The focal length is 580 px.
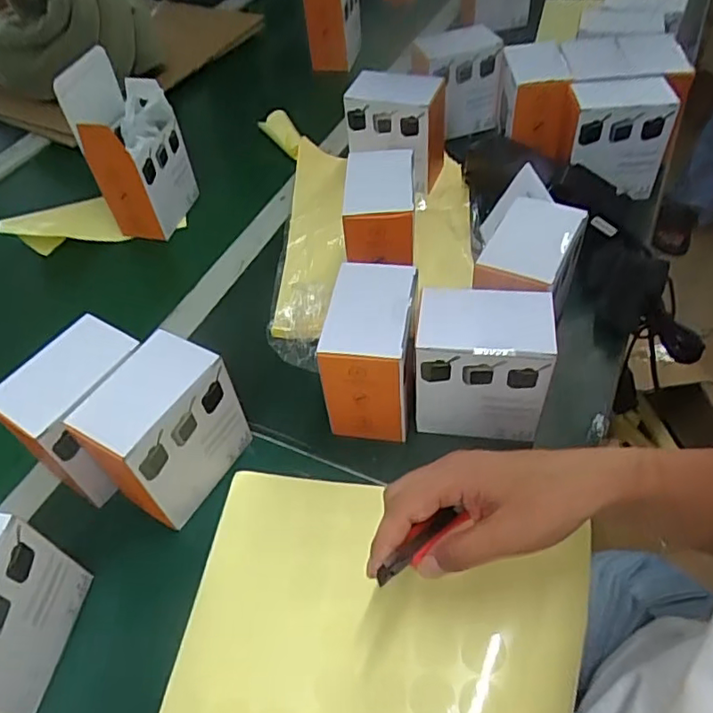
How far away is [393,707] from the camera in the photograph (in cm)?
37.2

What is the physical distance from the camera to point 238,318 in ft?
2.02

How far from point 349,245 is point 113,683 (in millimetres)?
383

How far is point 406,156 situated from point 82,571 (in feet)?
1.44

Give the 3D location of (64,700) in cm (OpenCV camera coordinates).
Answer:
(-20.2, 23.7, 40.3)

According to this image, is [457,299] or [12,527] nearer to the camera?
[12,527]

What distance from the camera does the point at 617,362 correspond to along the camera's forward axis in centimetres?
51.8

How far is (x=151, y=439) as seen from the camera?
1.270 ft

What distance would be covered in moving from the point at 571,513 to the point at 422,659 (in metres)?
0.15

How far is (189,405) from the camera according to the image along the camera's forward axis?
402 millimetres

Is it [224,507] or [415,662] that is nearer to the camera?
[415,662]

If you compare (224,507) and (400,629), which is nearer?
(400,629)

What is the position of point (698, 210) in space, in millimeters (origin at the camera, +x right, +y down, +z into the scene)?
(860, -367, 1468)

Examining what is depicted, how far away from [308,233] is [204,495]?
12.10 inches

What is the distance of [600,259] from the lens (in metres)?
0.55

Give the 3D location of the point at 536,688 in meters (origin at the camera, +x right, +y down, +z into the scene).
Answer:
(0.113, 0.208, 0.366)

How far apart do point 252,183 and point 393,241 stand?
16.56 inches

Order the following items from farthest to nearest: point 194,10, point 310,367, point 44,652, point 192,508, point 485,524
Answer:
point 194,10
point 310,367
point 192,508
point 44,652
point 485,524

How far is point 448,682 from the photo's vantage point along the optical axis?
1.233 feet

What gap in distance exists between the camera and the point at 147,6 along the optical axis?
1.20 meters

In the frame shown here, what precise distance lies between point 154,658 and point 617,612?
0.41m

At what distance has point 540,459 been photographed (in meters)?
0.35

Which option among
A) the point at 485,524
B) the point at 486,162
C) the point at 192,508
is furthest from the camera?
the point at 486,162
